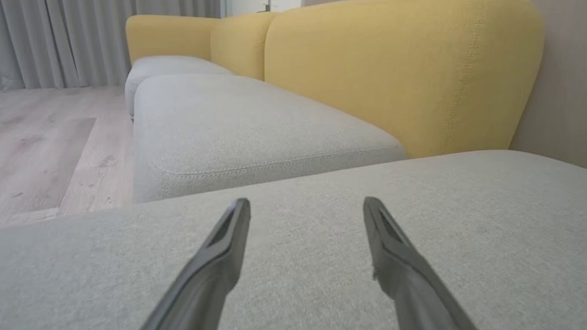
Guess how far the yellow backrest @ 400,69 is from the lens. Roughly is fine.
71 centimetres
Let me know the depth of the point at 352,176. Roughly is fine.
36 centimetres
Would you say the point at 259,56 or the point at 561,316 is farther from the camera?
the point at 259,56
What's the length of the vector from the yellow backrest @ 400,69 to the point at 259,56? Roughly is fine.
102 centimetres
From where this photo was taken, how far away is the point at 23,299? Roughly is fine.
16 centimetres
distance from camera to the point at 332,161? Roughly is fine.
54 centimetres
Check which of the point at 73,24 and the point at 345,133 is farther from the camera.
the point at 73,24
